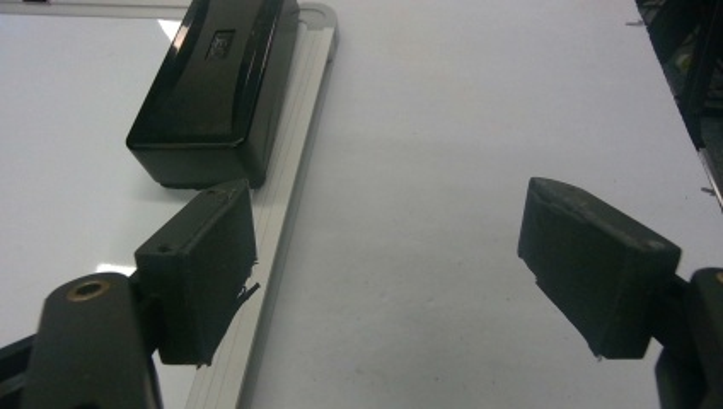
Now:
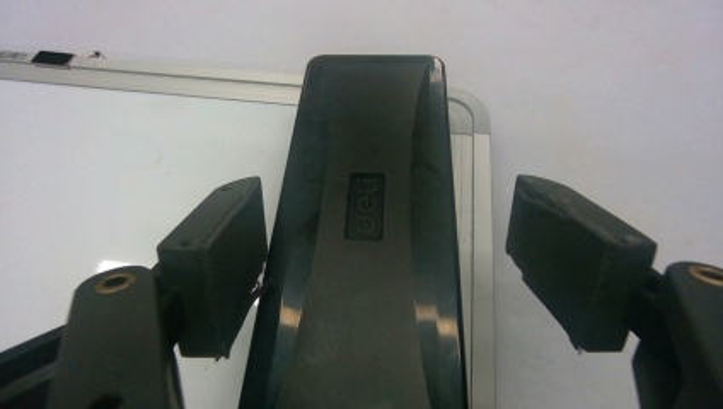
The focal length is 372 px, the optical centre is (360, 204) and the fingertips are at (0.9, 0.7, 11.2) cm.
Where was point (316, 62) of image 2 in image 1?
out of view
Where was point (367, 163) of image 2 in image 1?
[225, 26]
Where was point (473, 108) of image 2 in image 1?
[325, 12]
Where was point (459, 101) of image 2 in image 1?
[317, 10]
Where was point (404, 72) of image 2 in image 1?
out of view
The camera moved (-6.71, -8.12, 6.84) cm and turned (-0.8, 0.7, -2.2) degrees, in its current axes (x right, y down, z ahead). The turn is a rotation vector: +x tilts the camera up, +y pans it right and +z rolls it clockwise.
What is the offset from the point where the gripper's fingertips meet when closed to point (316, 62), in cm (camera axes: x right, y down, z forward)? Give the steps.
In image 1: out of view, so can't triangulate
Depth ≈ 13.5 cm
Right of the camera = (x - centre x) * depth / focal length = (316 - 360) * 13.5 / 372 = -1.6 cm
Down from the camera = (y - centre y) * depth / focal length = (62 - 204) * 13.5 / 372 = -5.2 cm
From the fingertips = (right, down, depth) - fingertips = (-1.6, -5.2, 13.5) - (0.9, 0.7, 11.2) = (-2.5, -5.9, 2.3) cm
Between the fingers? no
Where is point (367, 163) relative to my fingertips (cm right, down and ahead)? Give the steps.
In image 1: (225, 26)
Lens distortion: small
Without the rotation = (225, 26) rotated by (0.8, -0.7, 2.2) degrees = (226, 14)
Parallax in y = 14 - 163 = -149 px
Pixels from centre = 14 - 204 = -190 px
Depth = (focal length * move down - pixels from centre * move ahead) / parallax = (372 * (-8.12) - (-190) * 6.84) / (-149) = (-3020.64 - (-1299.6)) / (-149) = -1721.04 / (-149) = 11.6 cm
Right of the camera = (x - centre x) * depth / focal length = (367 - 360) * 11.6 / 372 = 0.2 cm
Down from the camera = (y - centre y) * depth / focal length = (163 - 204) * 11.6 / 372 = -1.3 cm
From the fingertips = (right, down, depth) - fingertips = (0.2, -1.3, 11.6) - (0.9, 0.7, 11.2) = (-0.7, -2.0, 0.4) cm
Between the fingers? maybe
